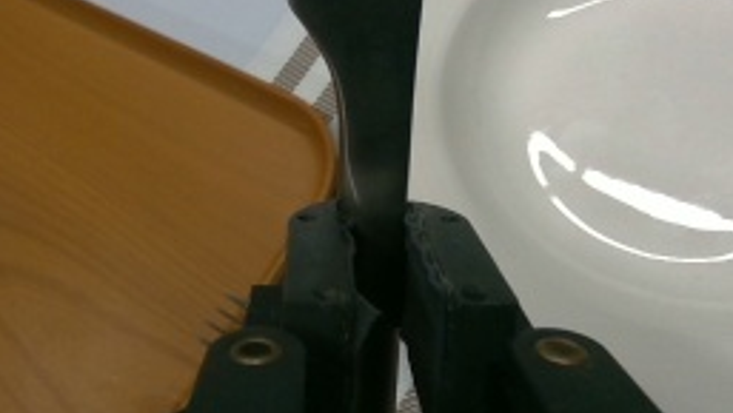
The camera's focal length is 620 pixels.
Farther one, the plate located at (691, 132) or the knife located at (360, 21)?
the plate
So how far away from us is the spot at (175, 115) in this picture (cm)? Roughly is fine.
25 centimeters
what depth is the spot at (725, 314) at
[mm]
176 millimeters
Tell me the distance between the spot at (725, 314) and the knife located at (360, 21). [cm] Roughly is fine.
15 centimeters
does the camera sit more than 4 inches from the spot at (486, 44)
yes
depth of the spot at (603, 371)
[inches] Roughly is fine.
3 inches
